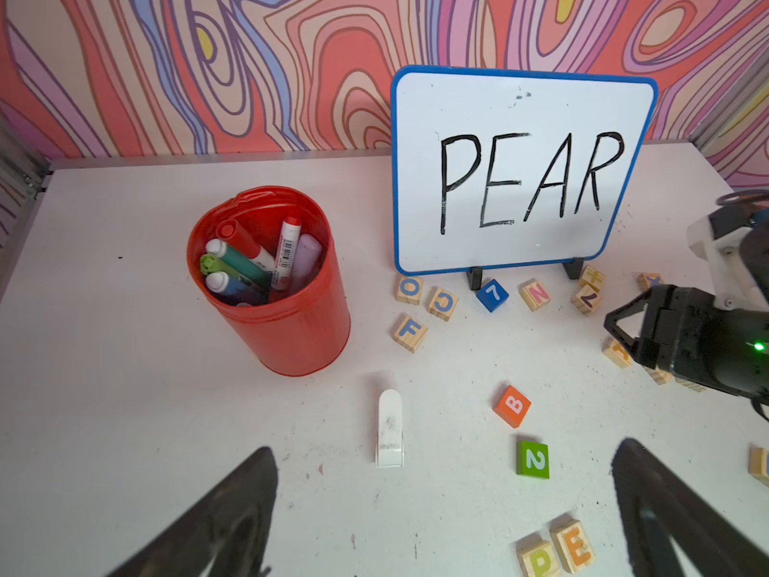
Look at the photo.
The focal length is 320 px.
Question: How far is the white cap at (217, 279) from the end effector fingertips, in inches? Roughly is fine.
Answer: 9 inches

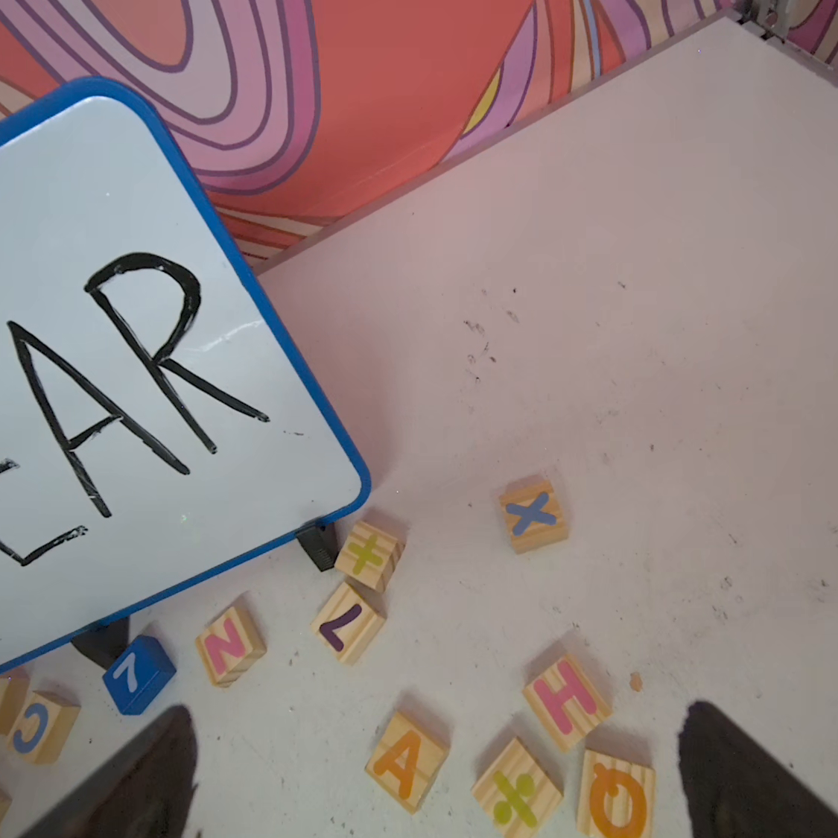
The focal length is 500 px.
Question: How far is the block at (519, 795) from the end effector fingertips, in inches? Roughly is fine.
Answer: 7 inches

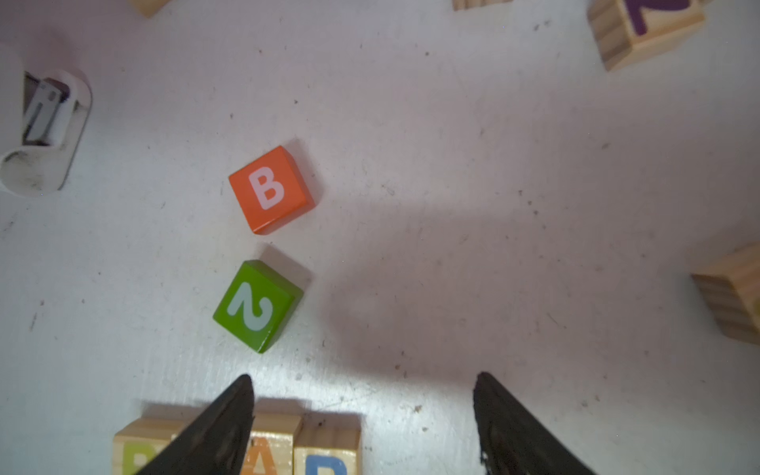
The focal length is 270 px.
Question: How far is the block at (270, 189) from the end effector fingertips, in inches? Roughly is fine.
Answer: 4 inches

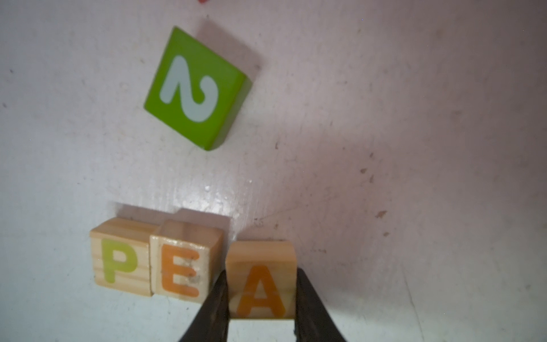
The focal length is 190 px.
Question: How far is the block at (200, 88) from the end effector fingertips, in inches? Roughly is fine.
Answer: 3 inches

